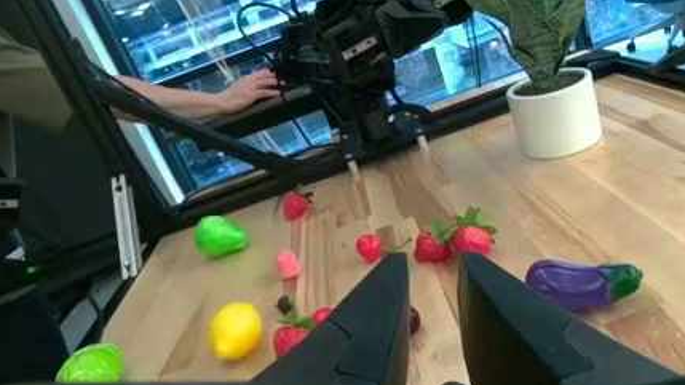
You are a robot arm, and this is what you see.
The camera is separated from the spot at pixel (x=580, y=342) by 2.5 inches.
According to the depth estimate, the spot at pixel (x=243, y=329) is 17.2 inches from the camera.
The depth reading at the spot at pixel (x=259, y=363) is 16.7 inches.
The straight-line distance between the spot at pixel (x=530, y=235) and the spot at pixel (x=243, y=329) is 10.2 inches.
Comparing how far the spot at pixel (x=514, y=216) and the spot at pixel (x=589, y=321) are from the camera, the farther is the spot at pixel (x=514, y=216).
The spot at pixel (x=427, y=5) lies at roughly 22.8 inches from the camera.
